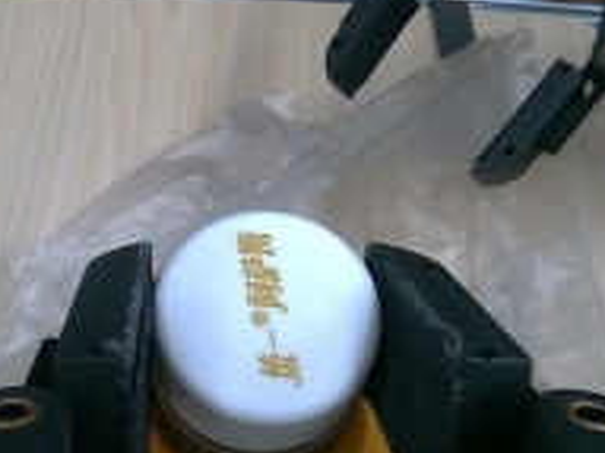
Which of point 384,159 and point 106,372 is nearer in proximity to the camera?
point 106,372

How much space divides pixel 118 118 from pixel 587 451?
0.320 metres

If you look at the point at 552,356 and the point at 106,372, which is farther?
the point at 552,356

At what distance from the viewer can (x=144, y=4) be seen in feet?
1.281

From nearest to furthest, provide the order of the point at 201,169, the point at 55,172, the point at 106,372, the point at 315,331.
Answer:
1. the point at 106,372
2. the point at 315,331
3. the point at 201,169
4. the point at 55,172

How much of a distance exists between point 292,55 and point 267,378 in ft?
1.033

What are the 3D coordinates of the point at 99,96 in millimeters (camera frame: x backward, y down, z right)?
(-357, -69, -108)

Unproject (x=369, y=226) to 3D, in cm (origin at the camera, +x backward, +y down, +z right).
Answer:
(-32.8, 0.0, 2.9)

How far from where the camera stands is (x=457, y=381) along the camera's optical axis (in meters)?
0.076

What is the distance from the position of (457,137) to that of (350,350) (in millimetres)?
256

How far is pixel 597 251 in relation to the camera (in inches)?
13.29

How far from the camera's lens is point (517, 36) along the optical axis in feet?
1.095

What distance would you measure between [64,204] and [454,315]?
0.277 metres

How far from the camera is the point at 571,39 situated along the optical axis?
1.320 feet

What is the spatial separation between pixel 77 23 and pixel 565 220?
271 mm

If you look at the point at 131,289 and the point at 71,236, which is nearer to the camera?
the point at 131,289

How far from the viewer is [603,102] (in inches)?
14.96

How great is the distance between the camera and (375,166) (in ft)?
1.111

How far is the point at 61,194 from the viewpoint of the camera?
1.077 feet

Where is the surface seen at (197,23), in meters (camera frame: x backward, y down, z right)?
(-0.386, -0.114, -0.060)

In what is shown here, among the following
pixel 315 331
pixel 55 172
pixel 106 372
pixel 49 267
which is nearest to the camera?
pixel 106 372

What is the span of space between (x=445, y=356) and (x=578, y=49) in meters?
0.362

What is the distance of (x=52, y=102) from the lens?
0.352m
